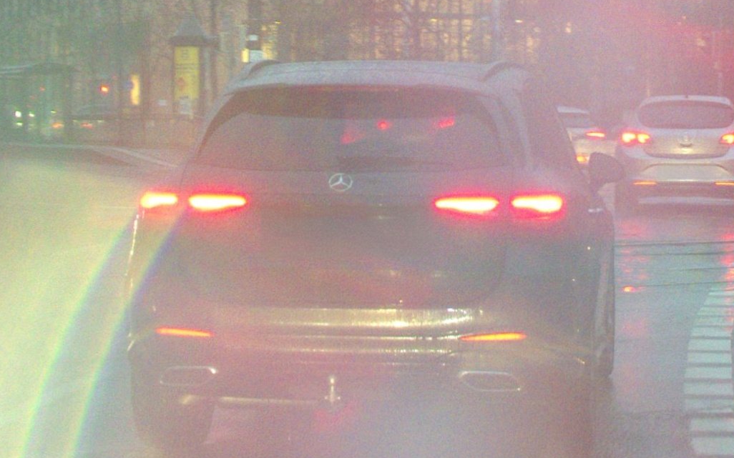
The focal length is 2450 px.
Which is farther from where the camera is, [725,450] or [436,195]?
[725,450]

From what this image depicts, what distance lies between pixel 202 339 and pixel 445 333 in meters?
0.88

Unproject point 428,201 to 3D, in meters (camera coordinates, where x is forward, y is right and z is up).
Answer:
(8.79, 0.22, 0.10)

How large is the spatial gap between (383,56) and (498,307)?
39.0 inches

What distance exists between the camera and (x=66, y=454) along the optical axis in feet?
28.9

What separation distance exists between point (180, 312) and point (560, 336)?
4.51 feet

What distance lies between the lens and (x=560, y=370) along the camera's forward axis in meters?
8.77

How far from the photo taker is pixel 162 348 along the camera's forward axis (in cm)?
891

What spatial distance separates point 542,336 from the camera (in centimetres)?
878

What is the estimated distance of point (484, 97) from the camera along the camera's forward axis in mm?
8800

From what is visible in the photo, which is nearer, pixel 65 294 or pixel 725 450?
pixel 65 294

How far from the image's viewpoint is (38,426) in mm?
8906

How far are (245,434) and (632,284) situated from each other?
4.88ft

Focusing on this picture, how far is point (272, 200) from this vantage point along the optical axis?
8859 mm

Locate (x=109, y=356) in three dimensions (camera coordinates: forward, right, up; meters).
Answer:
(8.88, -0.93, -0.46)

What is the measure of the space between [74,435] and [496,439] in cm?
151

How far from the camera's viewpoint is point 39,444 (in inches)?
348

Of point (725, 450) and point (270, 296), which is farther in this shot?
point (725, 450)

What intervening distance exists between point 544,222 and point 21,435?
6.65 feet

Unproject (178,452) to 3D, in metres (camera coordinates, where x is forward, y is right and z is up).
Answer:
(8.86, -0.68, -0.80)

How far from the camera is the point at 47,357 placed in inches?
350
